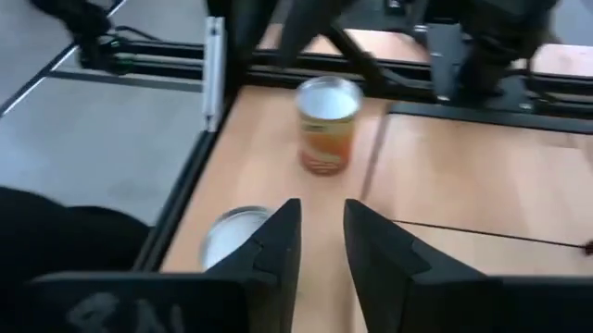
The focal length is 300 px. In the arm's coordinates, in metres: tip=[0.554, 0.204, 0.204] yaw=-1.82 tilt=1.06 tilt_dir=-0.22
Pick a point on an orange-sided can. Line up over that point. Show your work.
Orange-sided can: at (328, 93)
Where the gripper would land: below the image
Error right in the image ≈ 0.016 m
Error up in the image ≈ 0.206 m
Image right, in the arm's axes = (cos(yaw), sin(yaw)) = (cos(-1.82), sin(-1.82)) = (-0.247, -0.969)
Image up, in the arm's axes = (-sin(yaw), cos(yaw)) = (0.969, -0.247)
Move = error right * image right + error up * image up = 0.016 * (-0.247, -0.969) + 0.206 * (0.969, -0.247) = (0.196, -0.066) m
New position = tip + move = (0.554, 0.204) + (0.196, -0.066) = (0.750, 0.138) m
Length of the move = sqrt(0.196^2 + (-0.066)^2) = 0.207 m
Lined up before the move (within 0.02 m)? 0.207 >= 0.02, so no
